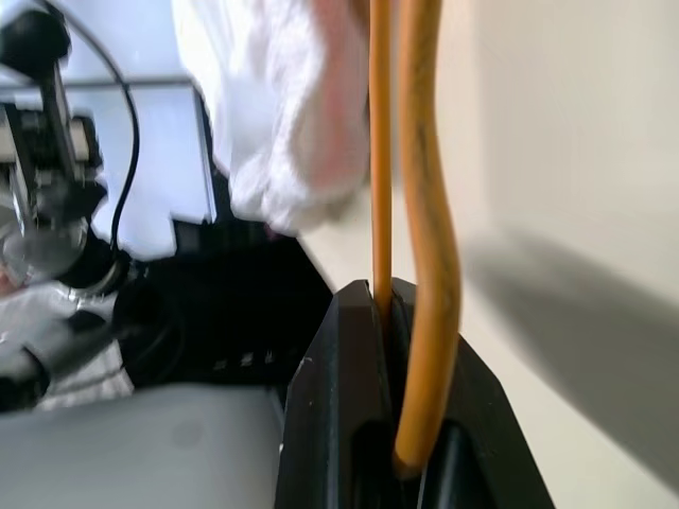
Which has more distance from the camera: the spot at pixel x=61, y=331 or the spot at pixel x=509, y=315?
The spot at pixel x=61, y=331.
camera distance: the spot at pixel x=86, y=239 less than the spot at pixel x=564, y=239? (Y/N)
N.
is the spot at pixel x=512, y=292 nearer to camera compared to the spot at pixel x=61, y=156
(Y/N)
Y.
Any idea how far the spot at pixel x=509, y=315 is from the spot at pixel x=86, y=239 in cm?
38.2 cm.
I want to know how far the spot at pixel x=511, y=277 is from the camera. I need it in cm.
10.1 cm.
